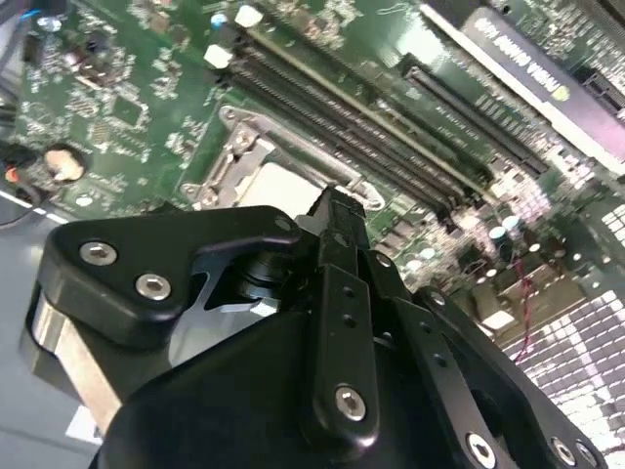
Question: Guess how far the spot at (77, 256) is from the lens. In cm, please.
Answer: 6.9

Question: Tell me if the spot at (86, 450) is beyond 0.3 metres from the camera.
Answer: No.

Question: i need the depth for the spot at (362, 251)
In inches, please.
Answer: 5.1

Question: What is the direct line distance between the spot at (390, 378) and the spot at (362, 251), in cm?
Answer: 5.2

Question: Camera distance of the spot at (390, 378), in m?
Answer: 0.082

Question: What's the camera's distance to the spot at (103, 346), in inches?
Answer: 2.7

